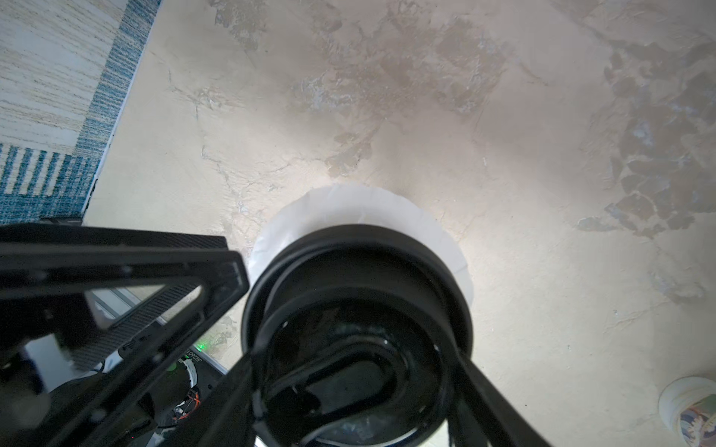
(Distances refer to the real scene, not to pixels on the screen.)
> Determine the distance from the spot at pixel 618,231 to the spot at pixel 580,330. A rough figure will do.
Around 0.10 m
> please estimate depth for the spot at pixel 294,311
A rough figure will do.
Around 0.08 m
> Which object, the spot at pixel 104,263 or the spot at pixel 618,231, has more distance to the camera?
The spot at pixel 618,231
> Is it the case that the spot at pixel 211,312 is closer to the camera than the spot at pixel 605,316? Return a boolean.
True
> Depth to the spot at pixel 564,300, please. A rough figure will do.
Around 0.26 m
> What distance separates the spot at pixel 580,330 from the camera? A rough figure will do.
Around 0.26 m
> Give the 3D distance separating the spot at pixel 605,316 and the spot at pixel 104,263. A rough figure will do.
Around 0.38 m
